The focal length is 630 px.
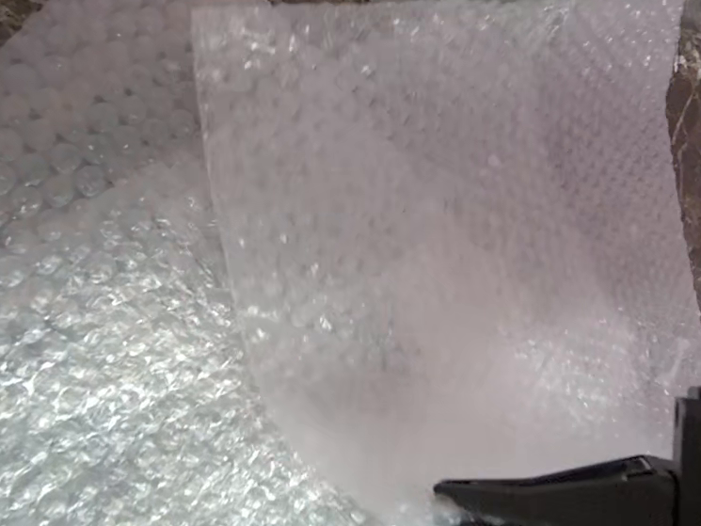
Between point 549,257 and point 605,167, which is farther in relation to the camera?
point 605,167

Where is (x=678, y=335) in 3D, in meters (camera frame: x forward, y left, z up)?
(0.397, -0.204, -0.041)

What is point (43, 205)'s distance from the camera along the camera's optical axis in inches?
8.55

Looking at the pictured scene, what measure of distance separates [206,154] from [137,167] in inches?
1.06

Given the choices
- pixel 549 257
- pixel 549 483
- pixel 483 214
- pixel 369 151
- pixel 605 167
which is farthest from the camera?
pixel 605 167

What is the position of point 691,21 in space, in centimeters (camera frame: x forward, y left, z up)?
(41.4, -22.5, 15.0)

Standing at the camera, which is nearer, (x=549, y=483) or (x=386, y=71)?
(x=549, y=483)

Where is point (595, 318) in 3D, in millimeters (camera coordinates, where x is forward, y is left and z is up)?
(358, -137, -29)

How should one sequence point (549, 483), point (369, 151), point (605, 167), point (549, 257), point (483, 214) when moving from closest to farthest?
1. point (549, 483)
2. point (369, 151)
3. point (483, 214)
4. point (549, 257)
5. point (605, 167)

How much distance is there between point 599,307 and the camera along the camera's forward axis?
14.14 inches

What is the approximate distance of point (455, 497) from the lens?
0.222 meters

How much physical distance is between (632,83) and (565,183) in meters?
0.087

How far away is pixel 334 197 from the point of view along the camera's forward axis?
0.275 m

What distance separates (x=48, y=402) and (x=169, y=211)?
0.075 metres

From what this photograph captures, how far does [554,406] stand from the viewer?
33.9 centimetres

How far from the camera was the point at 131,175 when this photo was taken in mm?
231

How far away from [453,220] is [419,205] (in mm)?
21

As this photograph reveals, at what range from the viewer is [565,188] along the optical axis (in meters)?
0.348

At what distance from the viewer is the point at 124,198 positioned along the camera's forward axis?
0.231m

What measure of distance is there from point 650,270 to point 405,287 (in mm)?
181

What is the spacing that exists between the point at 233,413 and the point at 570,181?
0.218 metres

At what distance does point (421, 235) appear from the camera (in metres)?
0.297

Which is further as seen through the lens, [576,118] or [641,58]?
[641,58]
